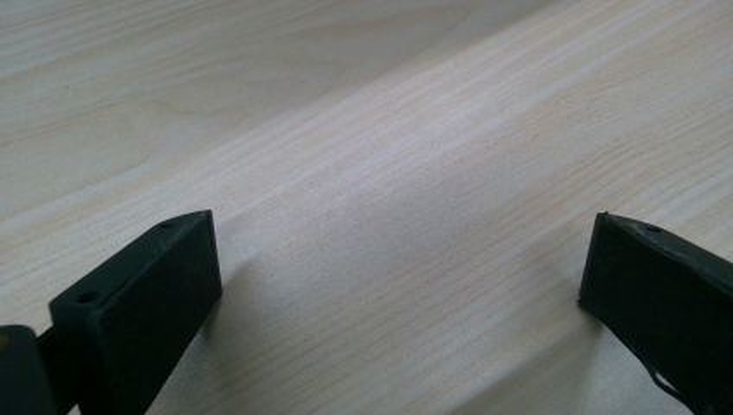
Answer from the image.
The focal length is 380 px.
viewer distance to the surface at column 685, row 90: 128 millimetres
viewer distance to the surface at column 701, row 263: 64 millimetres
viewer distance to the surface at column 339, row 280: 100 millimetres
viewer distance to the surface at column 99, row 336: 54 millimetres
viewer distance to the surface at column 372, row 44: 139 millimetres
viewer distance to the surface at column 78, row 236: 106 millimetres
